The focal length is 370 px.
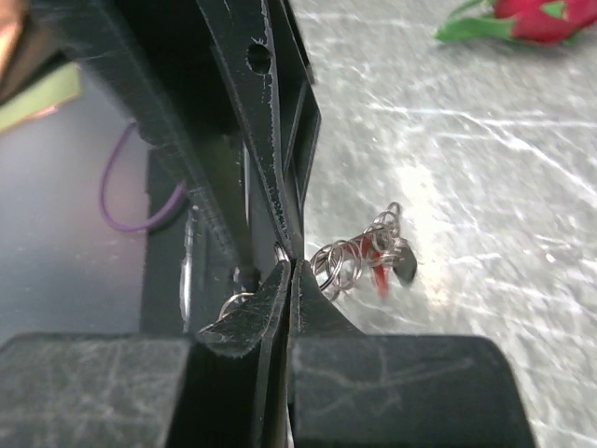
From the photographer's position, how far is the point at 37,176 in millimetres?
499

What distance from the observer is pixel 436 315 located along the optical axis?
33.4cm

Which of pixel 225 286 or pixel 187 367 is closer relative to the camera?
pixel 187 367

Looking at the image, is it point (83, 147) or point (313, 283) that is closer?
point (313, 283)

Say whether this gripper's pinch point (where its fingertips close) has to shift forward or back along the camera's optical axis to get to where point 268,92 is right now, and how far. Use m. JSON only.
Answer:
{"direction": "back", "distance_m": 0.026}

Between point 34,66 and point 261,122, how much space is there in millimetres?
633

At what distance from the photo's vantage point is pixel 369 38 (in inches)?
18.47

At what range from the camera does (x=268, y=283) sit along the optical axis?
0.115 metres

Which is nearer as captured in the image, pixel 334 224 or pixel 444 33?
pixel 334 224

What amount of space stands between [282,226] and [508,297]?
27.5cm

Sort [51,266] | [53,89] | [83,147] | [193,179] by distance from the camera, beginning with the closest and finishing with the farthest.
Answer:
[193,179], [51,266], [83,147], [53,89]

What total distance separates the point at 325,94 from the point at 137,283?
311 mm

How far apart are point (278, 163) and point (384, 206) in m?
0.265

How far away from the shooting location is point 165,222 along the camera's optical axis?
1.397ft

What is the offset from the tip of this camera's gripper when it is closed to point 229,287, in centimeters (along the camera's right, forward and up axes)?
(-7.4, 23.4, -5.0)

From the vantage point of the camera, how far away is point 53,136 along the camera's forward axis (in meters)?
0.521

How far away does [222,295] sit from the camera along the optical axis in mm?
381

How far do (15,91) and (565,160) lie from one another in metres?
0.755

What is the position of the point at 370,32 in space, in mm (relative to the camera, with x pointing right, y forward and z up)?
(85, 473, 246)

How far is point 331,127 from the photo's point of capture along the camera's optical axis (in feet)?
1.414

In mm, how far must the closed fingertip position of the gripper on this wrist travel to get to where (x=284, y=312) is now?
55

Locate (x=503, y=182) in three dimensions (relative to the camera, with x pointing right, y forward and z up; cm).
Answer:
(19.8, 36.5, 4.0)

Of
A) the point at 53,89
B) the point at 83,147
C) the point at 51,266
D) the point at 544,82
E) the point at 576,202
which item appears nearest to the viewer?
the point at 576,202

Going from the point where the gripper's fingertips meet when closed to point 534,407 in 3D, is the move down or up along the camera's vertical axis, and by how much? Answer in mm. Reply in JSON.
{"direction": "down", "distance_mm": 131}

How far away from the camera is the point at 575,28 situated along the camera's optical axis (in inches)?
14.83

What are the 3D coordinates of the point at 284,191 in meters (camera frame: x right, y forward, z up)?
(-0.008, 0.139, 0.011)

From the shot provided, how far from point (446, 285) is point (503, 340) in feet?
0.212
